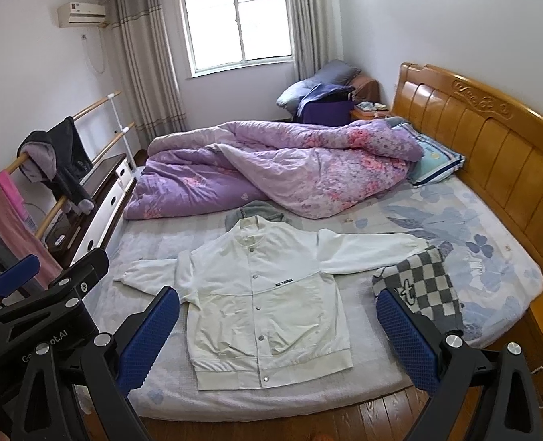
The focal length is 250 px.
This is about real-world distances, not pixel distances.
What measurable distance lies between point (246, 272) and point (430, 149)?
4.198ft

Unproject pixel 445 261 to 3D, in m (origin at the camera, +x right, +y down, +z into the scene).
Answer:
(0.685, 0.164, 0.794)

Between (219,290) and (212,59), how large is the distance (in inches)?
126.37

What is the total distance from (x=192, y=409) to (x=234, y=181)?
1015 mm

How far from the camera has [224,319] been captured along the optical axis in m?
0.739

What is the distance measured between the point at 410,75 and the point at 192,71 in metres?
2.682

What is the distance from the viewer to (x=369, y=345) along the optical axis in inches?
25.06

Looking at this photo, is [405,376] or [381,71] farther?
[381,71]

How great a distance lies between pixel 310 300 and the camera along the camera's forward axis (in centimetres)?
75.9

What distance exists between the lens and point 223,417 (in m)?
0.558

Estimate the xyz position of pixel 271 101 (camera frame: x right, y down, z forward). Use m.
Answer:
(-0.014, -1.628, 3.124)

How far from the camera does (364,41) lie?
2118 mm

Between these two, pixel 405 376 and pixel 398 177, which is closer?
pixel 405 376

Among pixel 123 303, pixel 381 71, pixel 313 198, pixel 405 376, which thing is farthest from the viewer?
pixel 381 71

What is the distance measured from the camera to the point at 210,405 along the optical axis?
547 millimetres

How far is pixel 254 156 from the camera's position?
4.025 feet

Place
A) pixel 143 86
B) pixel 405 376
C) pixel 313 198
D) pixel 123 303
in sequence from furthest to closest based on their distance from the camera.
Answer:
pixel 143 86
pixel 313 198
pixel 123 303
pixel 405 376

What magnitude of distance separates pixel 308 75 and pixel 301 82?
0.321m

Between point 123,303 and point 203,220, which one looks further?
point 203,220

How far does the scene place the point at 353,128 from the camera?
1173mm

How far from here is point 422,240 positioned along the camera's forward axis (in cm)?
89.1

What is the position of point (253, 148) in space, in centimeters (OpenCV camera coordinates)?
(-11.4, -44.8, 150.7)

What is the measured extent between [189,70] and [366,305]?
11.064 ft
